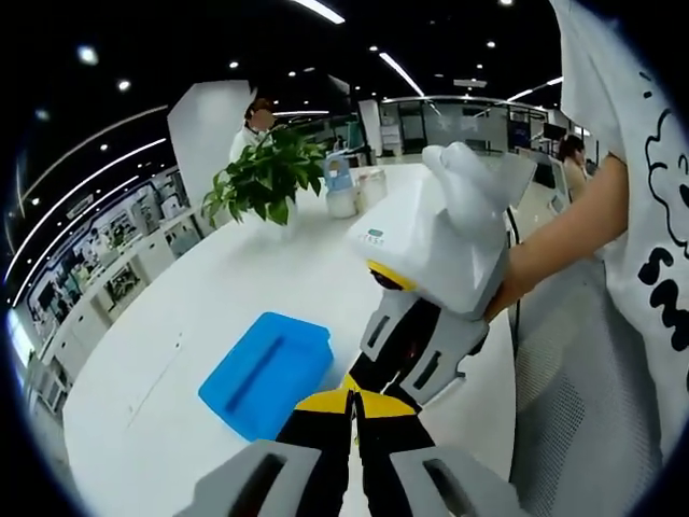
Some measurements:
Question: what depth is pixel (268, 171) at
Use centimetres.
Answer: 47.4

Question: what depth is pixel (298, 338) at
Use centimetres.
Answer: 32.4

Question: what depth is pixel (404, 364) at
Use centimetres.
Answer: 16.5

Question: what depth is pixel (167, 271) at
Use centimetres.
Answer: 69.0

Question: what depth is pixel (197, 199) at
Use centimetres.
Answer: 197.6

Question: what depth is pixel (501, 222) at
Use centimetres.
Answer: 7.7

